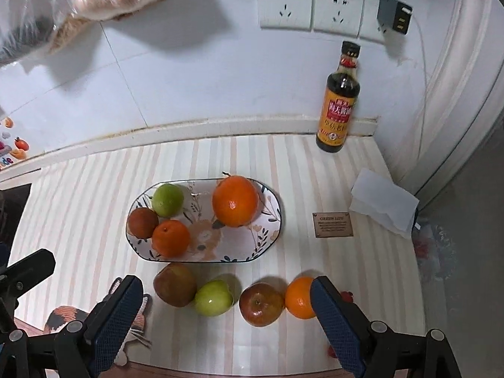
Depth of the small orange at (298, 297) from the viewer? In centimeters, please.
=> 29.8 centimeters.
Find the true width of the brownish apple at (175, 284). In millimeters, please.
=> 63 millimeters.
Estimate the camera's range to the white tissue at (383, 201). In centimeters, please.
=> 36.8 centimeters.
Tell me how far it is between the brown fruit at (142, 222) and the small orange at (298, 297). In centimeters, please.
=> 26.5 centimeters.
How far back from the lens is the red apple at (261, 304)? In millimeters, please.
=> 293 millimeters.
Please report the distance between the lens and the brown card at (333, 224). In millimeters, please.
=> 385 millimeters.
